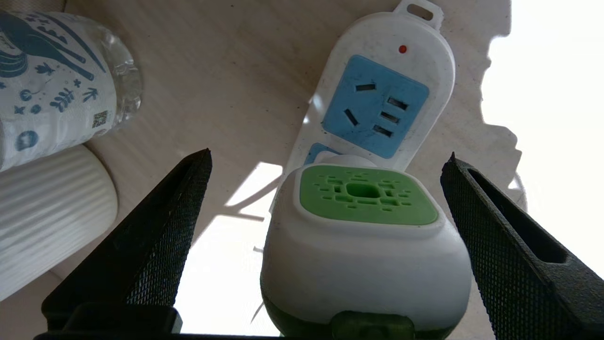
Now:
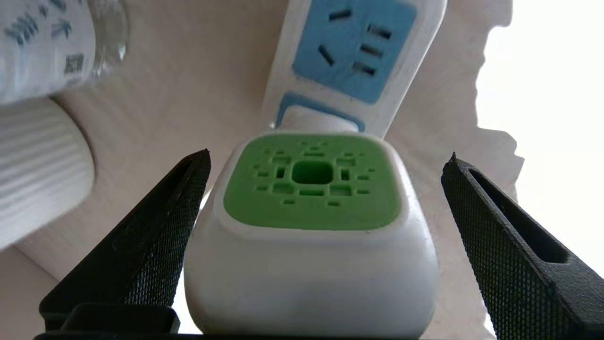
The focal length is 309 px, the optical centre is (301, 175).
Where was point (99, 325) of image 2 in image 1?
on the gripper
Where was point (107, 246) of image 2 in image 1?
on the gripper
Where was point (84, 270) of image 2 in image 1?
on the gripper
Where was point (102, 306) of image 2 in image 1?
on the gripper
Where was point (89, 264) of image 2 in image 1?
on the gripper
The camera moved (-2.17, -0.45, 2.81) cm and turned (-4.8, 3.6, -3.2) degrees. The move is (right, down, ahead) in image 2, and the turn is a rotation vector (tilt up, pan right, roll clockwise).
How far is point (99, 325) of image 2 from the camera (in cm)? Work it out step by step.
In image 1: it moves with the camera, so can't triangulate
Depth ≈ 6.5 cm
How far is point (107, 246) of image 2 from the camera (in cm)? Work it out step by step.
In image 1: it moves with the camera, so can't triangulate
Depth ≈ 8.6 cm
